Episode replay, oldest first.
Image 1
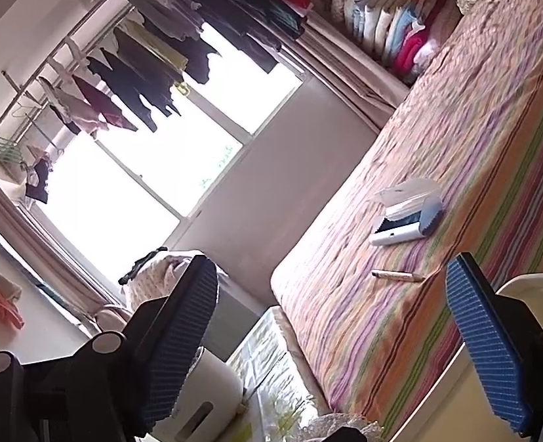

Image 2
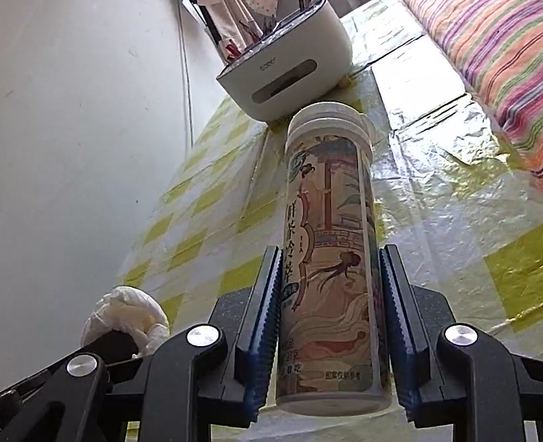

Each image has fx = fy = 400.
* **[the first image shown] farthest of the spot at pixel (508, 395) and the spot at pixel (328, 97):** spot at pixel (328, 97)
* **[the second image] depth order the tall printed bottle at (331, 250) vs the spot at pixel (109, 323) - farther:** spot at pixel (109, 323)
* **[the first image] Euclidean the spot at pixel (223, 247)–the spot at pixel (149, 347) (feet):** 9.5
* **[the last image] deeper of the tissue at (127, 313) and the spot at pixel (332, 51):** spot at pixel (332, 51)
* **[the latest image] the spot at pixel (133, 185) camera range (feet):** 3.3
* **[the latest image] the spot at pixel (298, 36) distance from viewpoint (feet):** 1.7
